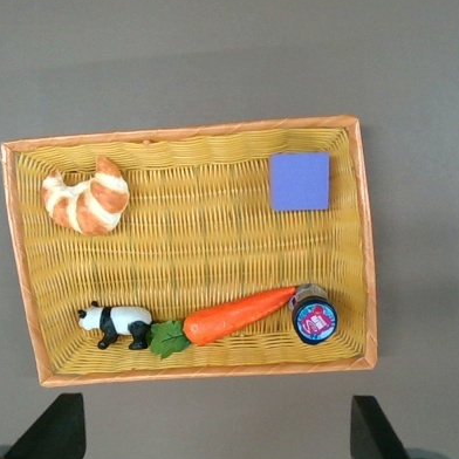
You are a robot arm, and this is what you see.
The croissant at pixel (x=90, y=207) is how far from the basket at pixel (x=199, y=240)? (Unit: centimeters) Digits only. 13.2
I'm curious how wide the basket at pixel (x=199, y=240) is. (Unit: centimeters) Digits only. 27.7
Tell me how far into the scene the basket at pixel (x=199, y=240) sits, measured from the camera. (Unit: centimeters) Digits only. 55.9
